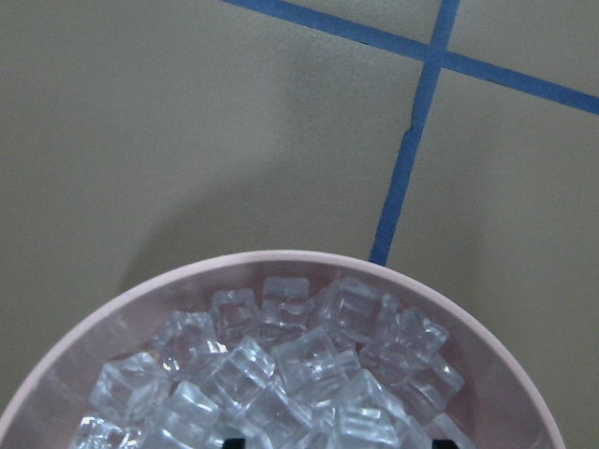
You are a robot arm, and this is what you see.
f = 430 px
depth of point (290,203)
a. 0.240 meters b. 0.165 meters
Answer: a. 0.240 meters
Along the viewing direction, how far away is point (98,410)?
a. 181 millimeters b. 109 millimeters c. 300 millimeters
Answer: a. 181 millimeters
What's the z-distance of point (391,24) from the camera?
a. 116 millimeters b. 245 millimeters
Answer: b. 245 millimeters
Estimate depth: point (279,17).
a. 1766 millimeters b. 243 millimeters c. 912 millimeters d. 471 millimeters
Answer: b. 243 millimeters
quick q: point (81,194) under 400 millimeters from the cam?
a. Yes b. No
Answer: a. Yes
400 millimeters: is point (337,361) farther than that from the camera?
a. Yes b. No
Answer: b. No
